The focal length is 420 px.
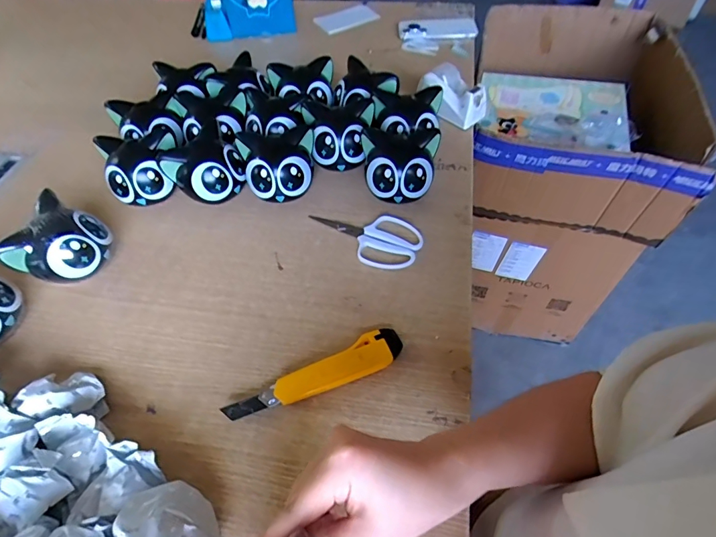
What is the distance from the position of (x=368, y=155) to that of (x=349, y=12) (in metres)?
0.635

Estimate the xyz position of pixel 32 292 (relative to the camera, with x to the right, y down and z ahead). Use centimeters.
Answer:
(-39.9, 3.0, 51.1)

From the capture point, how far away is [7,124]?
0.701 metres

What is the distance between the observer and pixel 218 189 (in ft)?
1.839

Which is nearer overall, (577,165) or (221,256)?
(221,256)

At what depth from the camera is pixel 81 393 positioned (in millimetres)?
415

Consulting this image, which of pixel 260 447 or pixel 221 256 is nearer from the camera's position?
pixel 260 447

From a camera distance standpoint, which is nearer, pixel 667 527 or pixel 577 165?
pixel 667 527

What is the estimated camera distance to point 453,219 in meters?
0.566

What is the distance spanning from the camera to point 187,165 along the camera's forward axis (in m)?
0.563

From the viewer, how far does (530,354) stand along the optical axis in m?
1.274

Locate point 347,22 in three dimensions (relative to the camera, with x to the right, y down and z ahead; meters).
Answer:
(-0.026, -0.610, 1.031)

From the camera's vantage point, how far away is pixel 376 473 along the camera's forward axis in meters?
0.244

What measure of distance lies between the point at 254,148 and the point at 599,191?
0.619 m

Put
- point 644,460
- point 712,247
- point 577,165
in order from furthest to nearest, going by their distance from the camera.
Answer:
point 712,247 > point 577,165 > point 644,460

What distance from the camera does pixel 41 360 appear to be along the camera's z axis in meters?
0.460

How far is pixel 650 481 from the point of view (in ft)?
0.771

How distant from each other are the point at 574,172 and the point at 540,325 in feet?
1.926

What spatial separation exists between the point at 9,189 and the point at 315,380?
1.882 feet

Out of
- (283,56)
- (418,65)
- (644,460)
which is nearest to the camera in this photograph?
(644,460)

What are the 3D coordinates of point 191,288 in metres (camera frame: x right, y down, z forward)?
(-0.205, 0.025, 0.513)

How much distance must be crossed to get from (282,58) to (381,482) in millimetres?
953

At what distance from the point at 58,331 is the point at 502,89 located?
3.212ft
